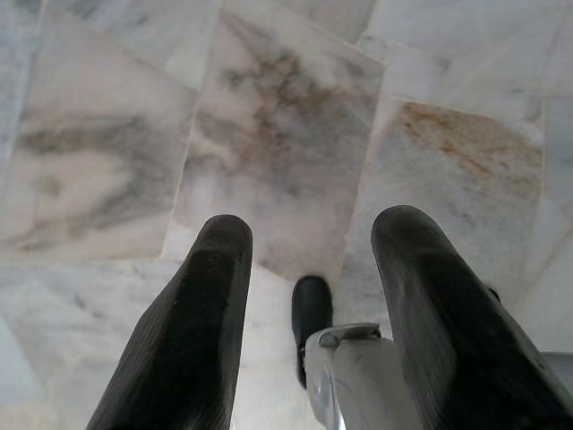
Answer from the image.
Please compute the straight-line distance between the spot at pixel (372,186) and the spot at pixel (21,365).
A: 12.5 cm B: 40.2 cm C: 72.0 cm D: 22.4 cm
C
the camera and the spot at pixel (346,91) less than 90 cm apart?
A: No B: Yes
B
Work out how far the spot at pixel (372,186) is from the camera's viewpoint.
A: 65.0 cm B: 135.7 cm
A
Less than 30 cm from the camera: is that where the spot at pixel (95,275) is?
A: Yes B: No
B
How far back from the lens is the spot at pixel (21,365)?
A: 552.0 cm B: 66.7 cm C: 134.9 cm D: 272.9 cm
B
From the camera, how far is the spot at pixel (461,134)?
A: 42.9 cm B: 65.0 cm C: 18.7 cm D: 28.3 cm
B
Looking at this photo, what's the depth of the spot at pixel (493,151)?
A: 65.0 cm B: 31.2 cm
A
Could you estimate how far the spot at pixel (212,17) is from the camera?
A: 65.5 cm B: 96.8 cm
A
